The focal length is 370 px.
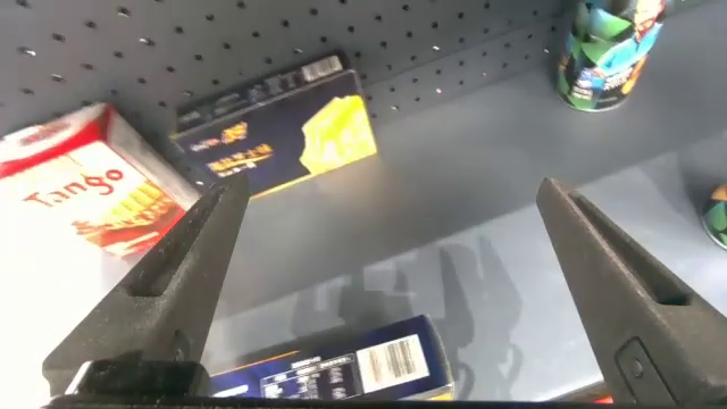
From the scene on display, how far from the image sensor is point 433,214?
13.06 inches

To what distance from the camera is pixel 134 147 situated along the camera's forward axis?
304 mm

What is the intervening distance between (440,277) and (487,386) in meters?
0.083

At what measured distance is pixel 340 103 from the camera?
322 mm

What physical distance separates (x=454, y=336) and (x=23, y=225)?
352mm

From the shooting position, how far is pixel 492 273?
0.957ft

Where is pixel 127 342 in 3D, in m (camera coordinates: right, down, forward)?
(-0.041, 0.023, 0.065)

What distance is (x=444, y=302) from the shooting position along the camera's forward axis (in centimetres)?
28.7

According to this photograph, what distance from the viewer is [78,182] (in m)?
0.286

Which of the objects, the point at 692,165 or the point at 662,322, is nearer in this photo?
the point at 662,322

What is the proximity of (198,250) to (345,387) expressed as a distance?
0.340 ft

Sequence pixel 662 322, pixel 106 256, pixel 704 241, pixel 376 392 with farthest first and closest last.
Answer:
pixel 106 256, pixel 704 241, pixel 376 392, pixel 662 322

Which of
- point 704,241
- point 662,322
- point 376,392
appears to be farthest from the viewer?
point 704,241

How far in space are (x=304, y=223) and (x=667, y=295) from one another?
11.96 inches

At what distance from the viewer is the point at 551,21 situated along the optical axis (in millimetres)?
362

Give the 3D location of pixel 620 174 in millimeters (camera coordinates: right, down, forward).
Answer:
(219, -31, 316)

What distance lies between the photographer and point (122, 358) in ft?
0.203

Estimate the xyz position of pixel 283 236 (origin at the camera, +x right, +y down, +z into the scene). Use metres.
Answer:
(-0.074, 0.025, 0.354)

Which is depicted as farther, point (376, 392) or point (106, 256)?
point (106, 256)

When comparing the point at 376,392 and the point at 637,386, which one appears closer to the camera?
the point at 637,386

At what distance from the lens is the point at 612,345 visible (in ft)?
0.276

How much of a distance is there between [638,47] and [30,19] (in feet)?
1.442

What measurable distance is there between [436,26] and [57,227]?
0.371m
